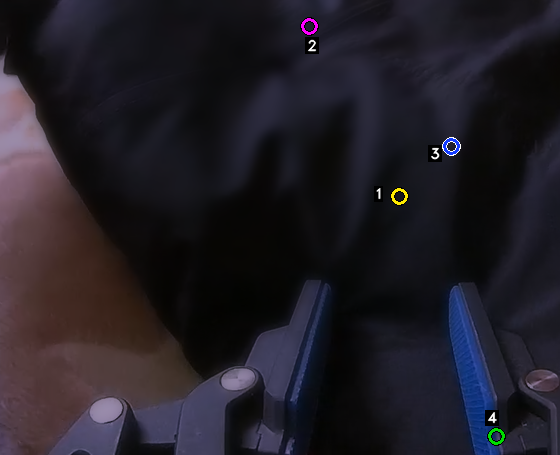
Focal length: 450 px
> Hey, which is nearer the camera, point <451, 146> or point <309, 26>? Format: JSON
{"answer": "point <451, 146>"}
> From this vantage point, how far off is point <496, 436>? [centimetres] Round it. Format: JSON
{"answer_cm": 6}
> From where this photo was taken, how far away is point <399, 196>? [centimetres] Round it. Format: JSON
{"answer_cm": 14}
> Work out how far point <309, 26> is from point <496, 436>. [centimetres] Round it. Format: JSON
{"answer_cm": 19}
